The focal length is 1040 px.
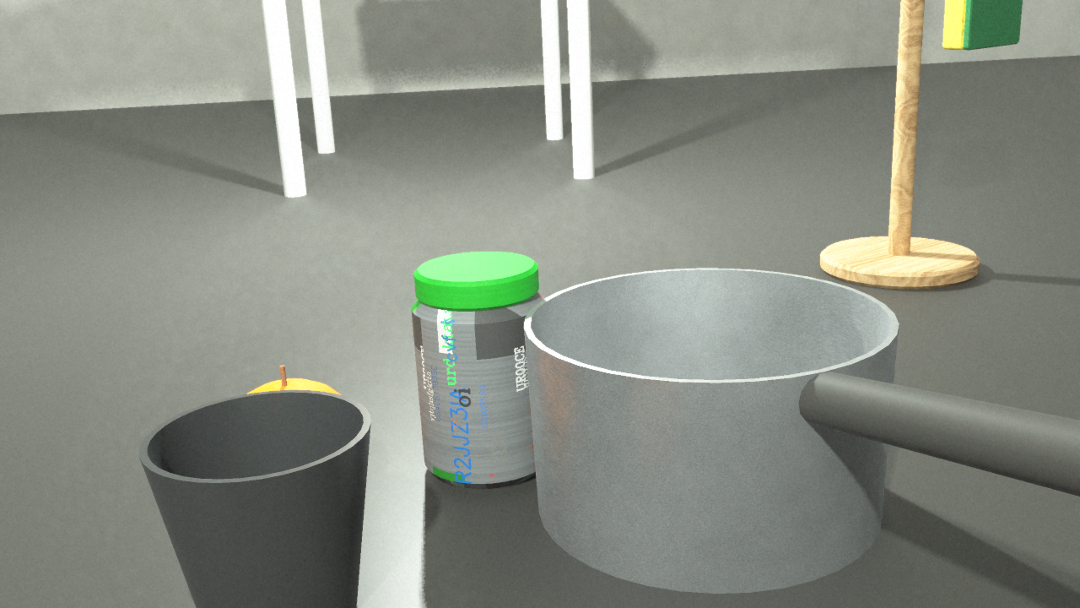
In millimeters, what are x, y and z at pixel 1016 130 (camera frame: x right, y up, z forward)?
(733, 267, 1604)

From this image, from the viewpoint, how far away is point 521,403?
0.52 meters

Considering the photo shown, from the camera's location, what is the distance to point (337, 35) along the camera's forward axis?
2.64 m

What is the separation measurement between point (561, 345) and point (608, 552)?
0.407 feet

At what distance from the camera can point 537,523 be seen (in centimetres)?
49.8

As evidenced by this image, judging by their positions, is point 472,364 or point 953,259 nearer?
point 472,364

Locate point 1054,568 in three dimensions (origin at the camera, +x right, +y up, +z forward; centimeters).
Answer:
(21.7, -11.2, 44.0)

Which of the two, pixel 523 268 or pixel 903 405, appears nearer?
pixel 903 405

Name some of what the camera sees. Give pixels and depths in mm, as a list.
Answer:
- cup (269, 516): 380 mm
- jar (475, 366): 509 mm

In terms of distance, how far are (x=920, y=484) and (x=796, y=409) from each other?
0.15 m

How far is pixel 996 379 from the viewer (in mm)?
644

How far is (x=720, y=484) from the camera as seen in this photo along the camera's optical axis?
41.8 centimetres

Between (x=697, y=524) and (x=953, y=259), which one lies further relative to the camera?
(x=953, y=259)

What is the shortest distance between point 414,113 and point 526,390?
1.77 m

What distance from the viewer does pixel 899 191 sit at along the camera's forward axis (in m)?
0.86

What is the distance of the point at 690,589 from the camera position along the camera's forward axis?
43.6cm

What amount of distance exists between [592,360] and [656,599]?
0.514 ft

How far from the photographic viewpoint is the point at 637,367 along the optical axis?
0.57 meters
